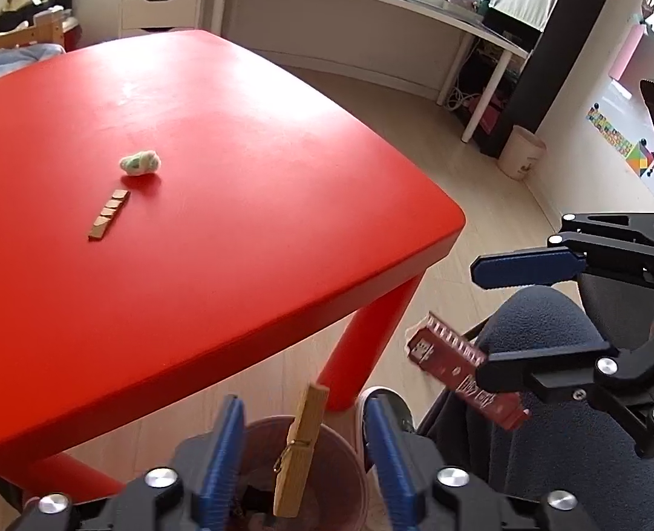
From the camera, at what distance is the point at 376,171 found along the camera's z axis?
38.1cm

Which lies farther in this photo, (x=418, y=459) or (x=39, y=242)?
(x=39, y=242)

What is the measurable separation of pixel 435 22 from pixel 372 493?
2.155 metres

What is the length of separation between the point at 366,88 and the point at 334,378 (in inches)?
68.80

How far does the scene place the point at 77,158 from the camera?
29.9 cm

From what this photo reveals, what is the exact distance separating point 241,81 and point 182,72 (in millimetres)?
95

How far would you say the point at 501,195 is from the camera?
148.1cm

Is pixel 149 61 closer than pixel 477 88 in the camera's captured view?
Yes

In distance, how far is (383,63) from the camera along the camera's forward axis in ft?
6.228

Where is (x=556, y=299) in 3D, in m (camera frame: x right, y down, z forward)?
(0.194, 0.022, 0.271)

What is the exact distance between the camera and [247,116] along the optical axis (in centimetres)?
40.6

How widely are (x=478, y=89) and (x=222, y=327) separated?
81.12 inches

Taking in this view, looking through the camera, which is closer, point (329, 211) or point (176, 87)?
point (329, 211)

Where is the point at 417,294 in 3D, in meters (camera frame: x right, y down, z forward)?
(0.236, 0.071, 0.945)

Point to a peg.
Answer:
(298,452)

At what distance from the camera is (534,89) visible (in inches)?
55.90

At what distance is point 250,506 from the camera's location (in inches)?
19.58

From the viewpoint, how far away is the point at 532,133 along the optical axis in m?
1.553
